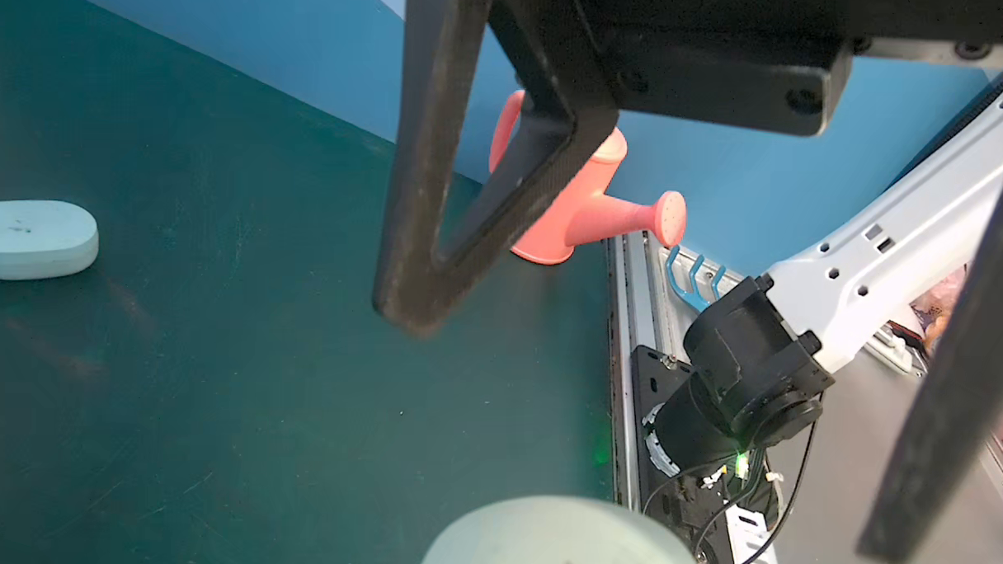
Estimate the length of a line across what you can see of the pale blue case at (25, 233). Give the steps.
True span ≈ 4.4 cm
Opposite edges: (24, 199), (28, 280)
Span in pixels = √((28 − 24)² + (280 − 199)²) = 81 px
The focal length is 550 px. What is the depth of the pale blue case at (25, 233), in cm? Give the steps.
Depth = focal length × true span ÷ span in pixels = 550 × 4.4 ÷ 81 = 29.9 cm
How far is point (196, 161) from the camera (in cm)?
41.4
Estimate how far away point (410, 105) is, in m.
0.097
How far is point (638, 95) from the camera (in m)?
0.132
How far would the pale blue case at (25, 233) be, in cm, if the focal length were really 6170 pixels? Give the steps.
Depth = focal length × true span ÷ span in pixels = 6170 × 4.4 ÷ 81 = 335.2 cm
